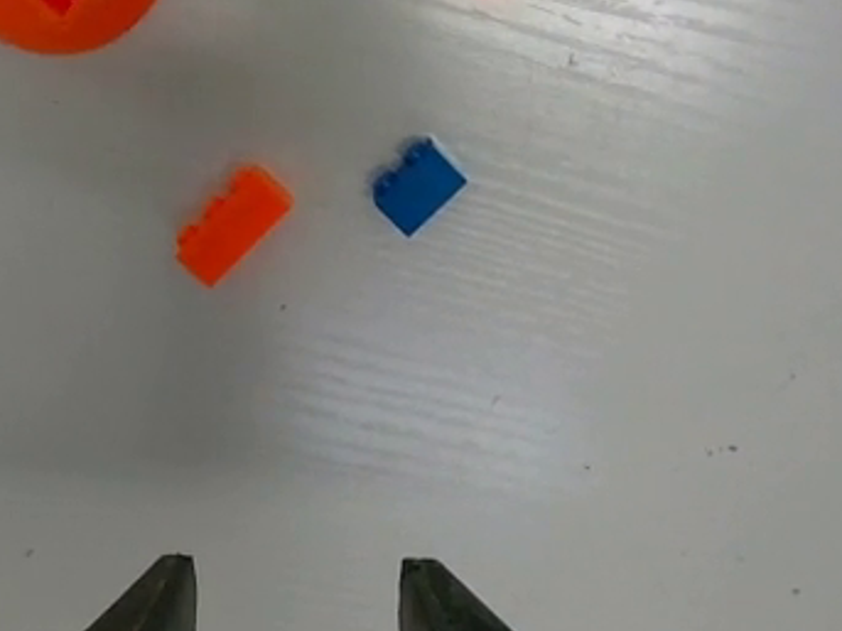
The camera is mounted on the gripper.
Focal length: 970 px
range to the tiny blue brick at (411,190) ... 19cm
